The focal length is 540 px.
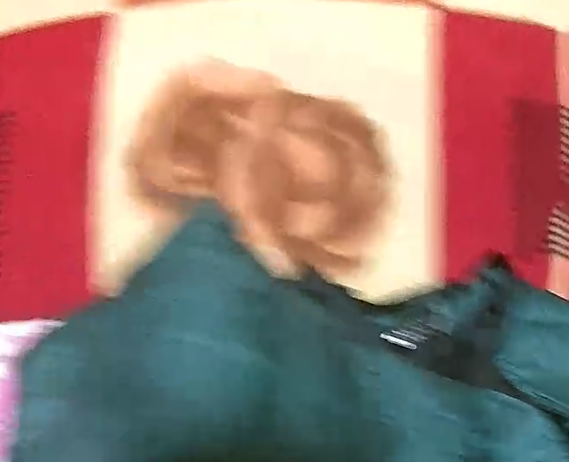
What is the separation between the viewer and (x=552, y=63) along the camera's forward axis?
16.17 inches

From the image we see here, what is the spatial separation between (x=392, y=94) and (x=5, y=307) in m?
0.337

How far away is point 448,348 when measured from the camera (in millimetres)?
344

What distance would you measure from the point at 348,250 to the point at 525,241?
15.0cm

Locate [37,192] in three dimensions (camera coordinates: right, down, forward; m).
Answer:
(-0.191, -0.039, 0.388)

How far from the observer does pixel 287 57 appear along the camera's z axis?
0.396 metres

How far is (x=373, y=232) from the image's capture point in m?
0.401

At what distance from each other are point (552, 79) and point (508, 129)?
0.069 metres

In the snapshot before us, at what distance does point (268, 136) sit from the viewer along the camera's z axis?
39.6 cm

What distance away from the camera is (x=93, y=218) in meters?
0.388

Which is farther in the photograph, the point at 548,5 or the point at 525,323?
the point at 548,5

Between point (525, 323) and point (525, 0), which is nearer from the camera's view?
point (525, 323)

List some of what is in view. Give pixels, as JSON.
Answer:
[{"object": "dark green quilted jacket", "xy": [317, 414]}]

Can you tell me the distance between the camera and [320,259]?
39.7 centimetres

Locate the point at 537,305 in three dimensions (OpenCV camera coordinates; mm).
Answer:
(193, 51, 377)

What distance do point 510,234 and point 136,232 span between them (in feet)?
0.955

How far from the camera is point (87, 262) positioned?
1.263 ft
